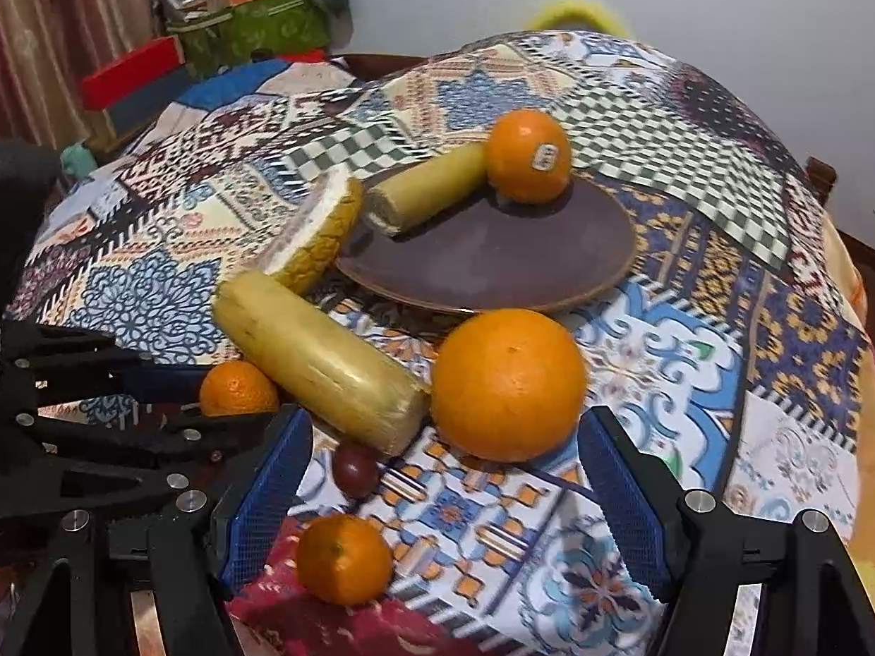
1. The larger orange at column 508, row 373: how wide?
5.8 centimeters
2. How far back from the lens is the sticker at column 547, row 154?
26.6 centimeters
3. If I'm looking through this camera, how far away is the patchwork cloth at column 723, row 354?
20.4 centimeters
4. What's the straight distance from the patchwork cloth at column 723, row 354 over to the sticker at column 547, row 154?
16.5 centimeters
